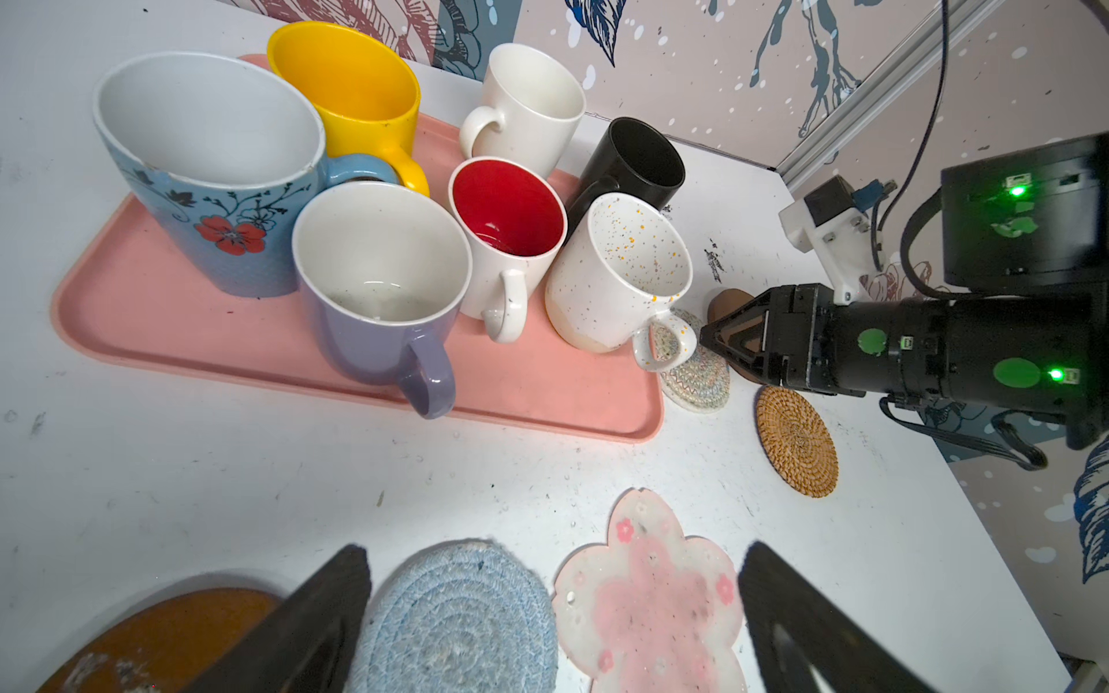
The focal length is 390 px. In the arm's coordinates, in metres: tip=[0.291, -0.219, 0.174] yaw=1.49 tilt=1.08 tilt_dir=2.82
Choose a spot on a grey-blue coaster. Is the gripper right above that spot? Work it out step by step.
Grey-blue coaster: pixel (457, 618)
Going straight down, the gripper lands at: (431, 585)
Offset right in the picture ≈ 0.016 m
Offset up in the picture ≈ -0.015 m
Picture right, in the arm's axes = (cos(yaw), sin(yaw)) = (cos(1.49), sin(1.49)) = (0.081, 0.997)
Picture up, in the arm's axes = (-sin(yaw), cos(yaw)) = (-0.997, 0.081)
Move = offset right × picture right + offset up × picture up = 0.016 × (0.081, 0.997) + (-0.015) × (-0.997, 0.081) = (0.016, 0.015) m
Target = tip + move = (0.291, -0.219) + (0.016, 0.015) = (0.307, -0.204) m
Length of the move = √(0.016² + 0.015²) = 0.022 m
Lined up (within 0.02 m)? 0.022 ≥ 0.02, so no
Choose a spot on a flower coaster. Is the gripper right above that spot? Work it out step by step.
Flower coaster: pixel (648, 605)
Going straight down, the gripper lands at: (431, 585)
Offset right in the picture ≈ 0.147 m
Offset up in the picture ≈ -0.011 m
Picture right, in the arm's axes = (cos(yaw), sin(yaw)) = (cos(1.49), sin(1.49)) = (0.081, 0.997)
Picture up, in the arm's axes = (-sin(yaw), cos(yaw)) = (-0.997, 0.081)
Move = offset right × picture right + offset up × picture up = 0.147 × (0.081, 0.997) + (-0.011) × (-0.997, 0.081) = (0.023, 0.146) m
Target = tip + move = (0.291, -0.219) + (0.023, 0.146) = (0.314, -0.073) m
Length of the move = √(0.023² + 0.146²) = 0.148 m
Lined up (within 0.02 m)? 0.148 ≥ 0.02, so no
